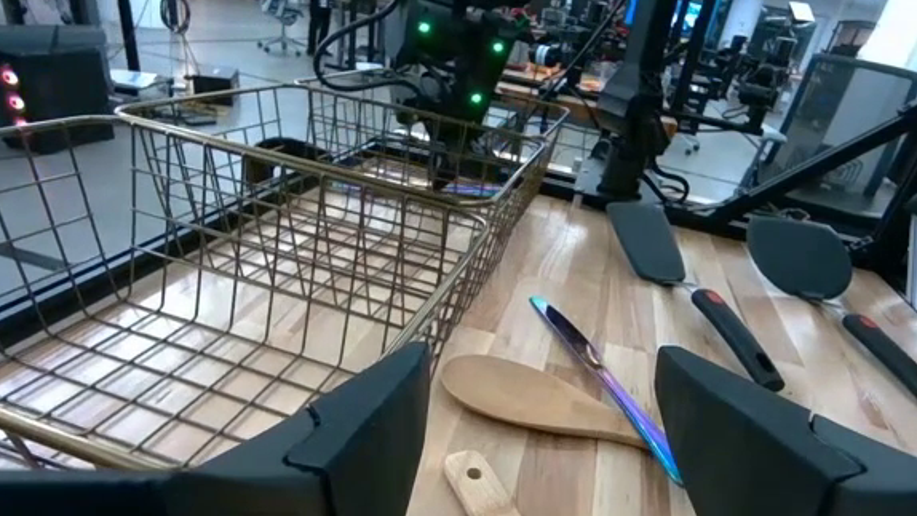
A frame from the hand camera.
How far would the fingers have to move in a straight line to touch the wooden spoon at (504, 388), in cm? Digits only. 25.4
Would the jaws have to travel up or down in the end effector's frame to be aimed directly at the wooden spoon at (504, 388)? down
